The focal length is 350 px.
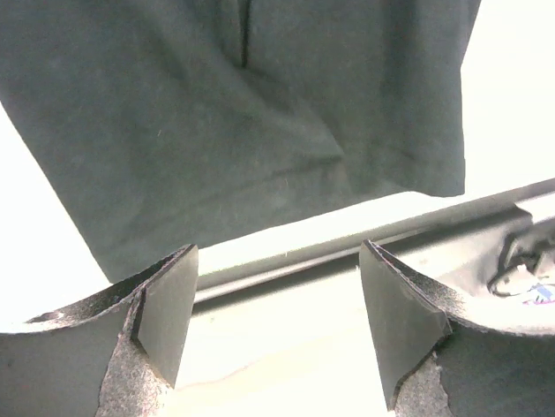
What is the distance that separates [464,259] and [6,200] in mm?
334

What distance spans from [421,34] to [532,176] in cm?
18.1

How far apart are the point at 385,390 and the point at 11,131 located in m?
0.187

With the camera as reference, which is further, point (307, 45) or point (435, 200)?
point (435, 200)

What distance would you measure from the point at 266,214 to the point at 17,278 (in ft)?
0.475

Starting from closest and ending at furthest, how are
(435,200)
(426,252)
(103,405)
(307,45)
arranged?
(103,405), (307,45), (435,200), (426,252)

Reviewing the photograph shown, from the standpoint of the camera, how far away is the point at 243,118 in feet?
0.606

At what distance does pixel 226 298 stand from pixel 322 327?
3.80 inches

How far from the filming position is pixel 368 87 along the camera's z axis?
0.198 metres

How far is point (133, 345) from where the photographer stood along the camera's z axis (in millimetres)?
85

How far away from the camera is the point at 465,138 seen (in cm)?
24.1

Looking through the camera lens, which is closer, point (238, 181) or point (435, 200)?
point (238, 181)

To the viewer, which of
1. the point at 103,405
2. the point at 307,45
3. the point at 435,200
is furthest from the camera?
the point at 435,200

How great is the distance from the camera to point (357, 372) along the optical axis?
349 millimetres

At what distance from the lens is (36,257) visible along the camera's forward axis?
0.187 metres

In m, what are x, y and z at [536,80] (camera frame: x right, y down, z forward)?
(0.180, -0.089, 0.236)

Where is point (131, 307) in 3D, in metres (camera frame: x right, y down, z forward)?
(-0.036, 0.024, 0.085)

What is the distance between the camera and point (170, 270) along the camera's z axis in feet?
0.372

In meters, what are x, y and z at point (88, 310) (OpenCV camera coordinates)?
(-0.044, 0.024, 0.080)

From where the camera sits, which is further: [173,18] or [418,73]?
[418,73]

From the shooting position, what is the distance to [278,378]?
311 mm

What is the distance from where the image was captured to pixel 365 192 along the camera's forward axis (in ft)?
0.778

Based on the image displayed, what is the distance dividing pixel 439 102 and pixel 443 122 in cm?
1.5
